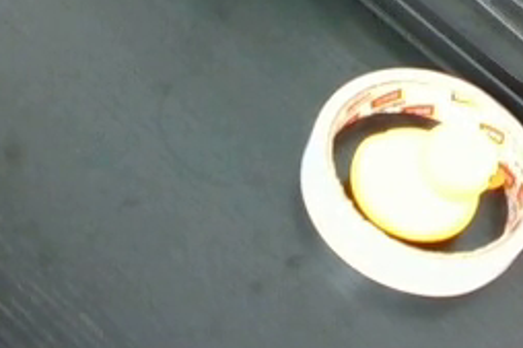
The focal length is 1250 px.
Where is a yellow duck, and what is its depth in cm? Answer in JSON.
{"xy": [421, 180], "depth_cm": 46.9}
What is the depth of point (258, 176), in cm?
48.9
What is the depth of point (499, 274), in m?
0.49
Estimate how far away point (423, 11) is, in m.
0.53
